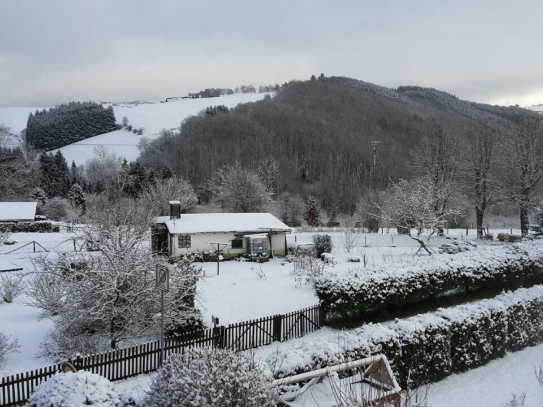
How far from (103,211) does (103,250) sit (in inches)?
689

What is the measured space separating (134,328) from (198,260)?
615 inches

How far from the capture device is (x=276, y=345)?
524 inches

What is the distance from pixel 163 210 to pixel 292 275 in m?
29.0

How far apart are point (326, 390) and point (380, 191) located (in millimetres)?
54326

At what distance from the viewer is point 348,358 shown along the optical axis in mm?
9853

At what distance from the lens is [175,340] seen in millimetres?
11486

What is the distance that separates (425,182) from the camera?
125ft

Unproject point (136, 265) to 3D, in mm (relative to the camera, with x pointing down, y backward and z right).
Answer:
(1794, -12120, -3880)

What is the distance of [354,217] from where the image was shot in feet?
204

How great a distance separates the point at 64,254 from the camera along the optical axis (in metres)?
13.0

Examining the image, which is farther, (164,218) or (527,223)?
(527,223)

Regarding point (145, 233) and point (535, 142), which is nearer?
point (145, 233)

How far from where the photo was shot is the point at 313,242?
103 ft

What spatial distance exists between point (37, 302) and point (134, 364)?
6.37 metres

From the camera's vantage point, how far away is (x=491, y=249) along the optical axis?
2043cm

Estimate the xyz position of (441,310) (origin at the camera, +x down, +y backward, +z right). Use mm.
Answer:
(3453, -13295, 5476)

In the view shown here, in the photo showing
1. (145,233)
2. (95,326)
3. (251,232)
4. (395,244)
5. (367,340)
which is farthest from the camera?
(395,244)

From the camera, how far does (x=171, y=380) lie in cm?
683

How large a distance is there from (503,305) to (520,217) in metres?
26.7

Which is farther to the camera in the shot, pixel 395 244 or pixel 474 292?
pixel 395 244

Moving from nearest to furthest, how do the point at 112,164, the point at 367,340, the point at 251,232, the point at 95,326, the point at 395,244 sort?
the point at 367,340 < the point at 95,326 < the point at 251,232 < the point at 395,244 < the point at 112,164

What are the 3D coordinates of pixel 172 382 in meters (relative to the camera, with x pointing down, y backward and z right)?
(2.88, -6.76, -1.59)
